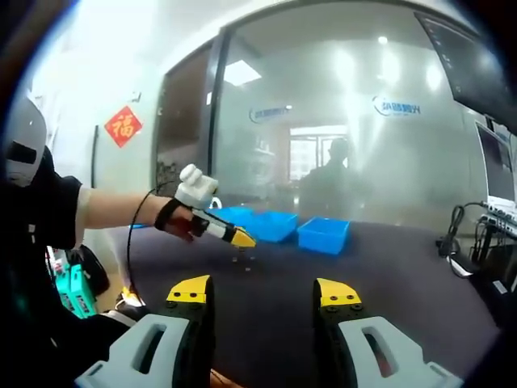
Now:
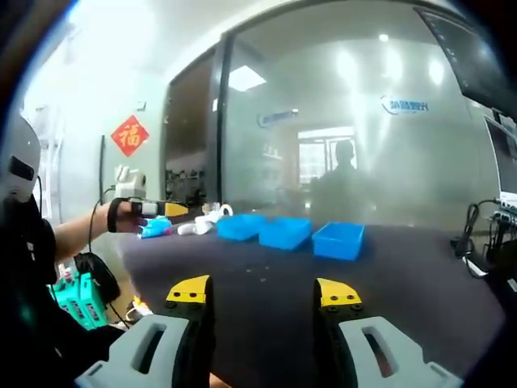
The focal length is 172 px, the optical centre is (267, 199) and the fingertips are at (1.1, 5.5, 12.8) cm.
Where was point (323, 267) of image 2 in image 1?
[307, 260]
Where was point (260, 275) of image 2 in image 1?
[245, 265]
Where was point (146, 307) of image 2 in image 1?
[136, 299]
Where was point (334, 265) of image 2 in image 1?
[318, 258]
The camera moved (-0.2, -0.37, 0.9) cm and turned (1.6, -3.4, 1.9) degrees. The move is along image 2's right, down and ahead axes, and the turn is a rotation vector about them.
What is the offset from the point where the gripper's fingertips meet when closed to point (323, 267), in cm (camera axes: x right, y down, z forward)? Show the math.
Match in image 1: (307, 260)
Lens distortion: small
Corrected for the turn = (307, 260) rotated by (-1.6, 3.4, -1.9) degrees = (321, 265)
Shift in x = 321 - 323 = -2 px, too small to triangulate
Estimated depth ~ 33.1 cm
Right of the camera ~ 11.9 cm
Down from the camera ~ 14.5 cm
From the fingertips = (right, down, depth) - fingertips = (11.9, 14.5, 33.1) - (1.1, 5.5, 12.8) = (10.8, 9.0, 20.3) cm
If I closed now, would that point be between the fingertips? no
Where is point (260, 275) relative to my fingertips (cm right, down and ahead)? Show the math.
Match in image 1: (245, 265)
Lens distortion: small
Corrected for the turn = (245, 265) rotated by (-1.6, 3.4, -1.9) degrees = (257, 271)
Shift in y = 271 - 275 = -4 px, too small to triangulate
Estimated depth ~ 31.8 cm
Right of the camera ~ -1.4 cm
Down from the camera ~ 15.0 cm
From the fingertips = (right, down, depth) - fingertips = (-1.4, 15.0, 31.8) - (1.1, 5.5, 12.8) = (-2.5, 9.5, 19.0) cm
If I closed now, would that point be between the fingertips? no
